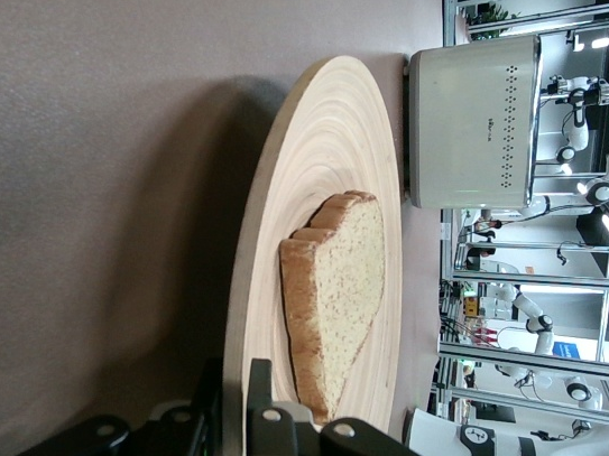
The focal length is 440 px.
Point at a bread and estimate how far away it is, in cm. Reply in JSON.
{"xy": [341, 288], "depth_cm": 25.4}
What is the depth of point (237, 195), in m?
0.221
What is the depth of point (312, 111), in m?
0.213
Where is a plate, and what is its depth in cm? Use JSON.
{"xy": [319, 152], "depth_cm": 24.2}
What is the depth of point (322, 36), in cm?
32.9
